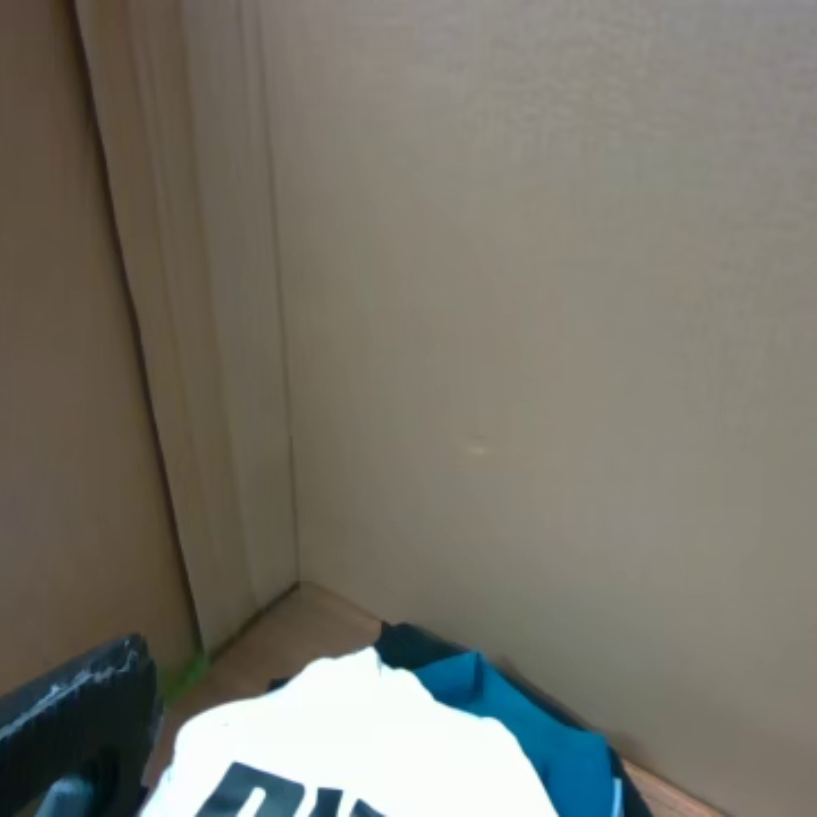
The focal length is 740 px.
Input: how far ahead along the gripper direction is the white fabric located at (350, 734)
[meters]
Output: about 0.242 m
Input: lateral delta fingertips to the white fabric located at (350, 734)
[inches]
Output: left: 4.1 in
